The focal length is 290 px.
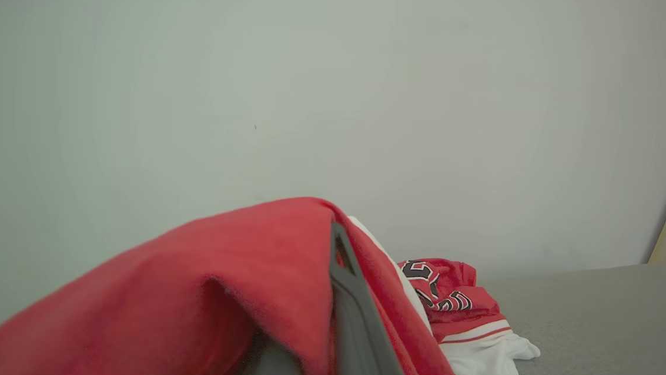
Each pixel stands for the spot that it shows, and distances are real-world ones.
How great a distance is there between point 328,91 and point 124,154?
426mm

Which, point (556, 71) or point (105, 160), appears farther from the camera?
point (556, 71)

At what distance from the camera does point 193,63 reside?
550 millimetres

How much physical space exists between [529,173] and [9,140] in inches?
46.03

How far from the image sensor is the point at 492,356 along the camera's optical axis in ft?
1.011

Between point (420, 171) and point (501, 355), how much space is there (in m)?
0.464

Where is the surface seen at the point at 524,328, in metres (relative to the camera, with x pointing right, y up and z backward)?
(0.265, -0.195, -0.379)

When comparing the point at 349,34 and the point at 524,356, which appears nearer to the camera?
the point at 524,356

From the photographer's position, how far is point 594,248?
0.938 meters

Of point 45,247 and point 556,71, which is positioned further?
point 556,71

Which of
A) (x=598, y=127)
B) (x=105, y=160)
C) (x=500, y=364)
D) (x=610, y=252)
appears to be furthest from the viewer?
(x=610, y=252)

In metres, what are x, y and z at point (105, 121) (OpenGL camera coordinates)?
(-0.430, 0.126, -0.535)

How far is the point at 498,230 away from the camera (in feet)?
2.668

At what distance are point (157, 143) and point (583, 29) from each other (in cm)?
101.8

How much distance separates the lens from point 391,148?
2.229 ft

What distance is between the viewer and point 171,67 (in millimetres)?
543

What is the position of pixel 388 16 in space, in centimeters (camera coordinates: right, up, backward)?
(11.1, 34.6, -61.0)

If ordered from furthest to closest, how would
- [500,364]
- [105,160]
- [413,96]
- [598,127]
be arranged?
[598,127] > [413,96] > [105,160] > [500,364]

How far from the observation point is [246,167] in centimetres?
61.6

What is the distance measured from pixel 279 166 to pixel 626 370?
0.622 m

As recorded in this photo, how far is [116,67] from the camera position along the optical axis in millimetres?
521

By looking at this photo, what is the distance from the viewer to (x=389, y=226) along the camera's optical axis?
73.0cm

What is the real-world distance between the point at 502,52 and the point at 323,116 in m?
0.446
